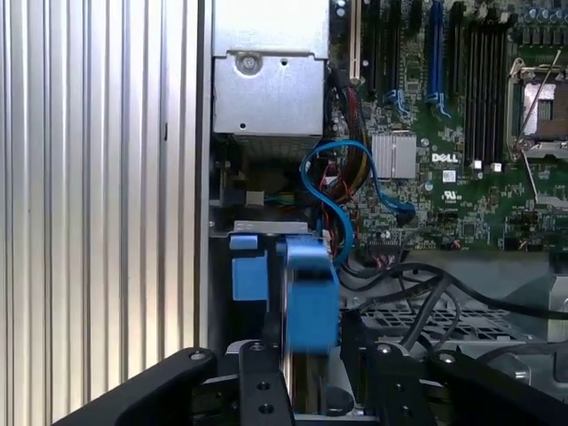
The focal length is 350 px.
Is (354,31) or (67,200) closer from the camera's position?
(354,31)

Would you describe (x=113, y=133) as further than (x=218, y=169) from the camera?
Yes

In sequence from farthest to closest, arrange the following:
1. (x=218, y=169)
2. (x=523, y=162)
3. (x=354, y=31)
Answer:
(x=523, y=162) > (x=354, y=31) > (x=218, y=169)

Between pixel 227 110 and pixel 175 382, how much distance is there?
147mm

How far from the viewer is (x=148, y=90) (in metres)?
0.355

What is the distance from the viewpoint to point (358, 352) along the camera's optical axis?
116mm

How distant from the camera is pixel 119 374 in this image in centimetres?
35.9

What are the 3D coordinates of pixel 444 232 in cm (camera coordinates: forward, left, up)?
(35.0, -16.1, -1.5)

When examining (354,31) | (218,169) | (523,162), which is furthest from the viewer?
(523,162)

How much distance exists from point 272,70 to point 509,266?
32.7cm

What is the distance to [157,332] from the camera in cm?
36.0

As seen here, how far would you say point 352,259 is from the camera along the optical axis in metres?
0.355

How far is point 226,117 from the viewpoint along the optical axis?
7.76 inches

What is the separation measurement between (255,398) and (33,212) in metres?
0.366

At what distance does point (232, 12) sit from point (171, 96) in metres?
0.184

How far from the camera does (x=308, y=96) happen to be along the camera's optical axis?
199mm

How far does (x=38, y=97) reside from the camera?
349 millimetres

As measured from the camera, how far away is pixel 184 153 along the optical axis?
358mm

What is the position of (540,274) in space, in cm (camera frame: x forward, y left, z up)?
(36.9, -27.2, -6.0)

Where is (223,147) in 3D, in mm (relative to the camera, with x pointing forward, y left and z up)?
(226, 39, 45)

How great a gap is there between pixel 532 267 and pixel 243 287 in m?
0.328

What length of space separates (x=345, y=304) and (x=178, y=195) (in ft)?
0.666
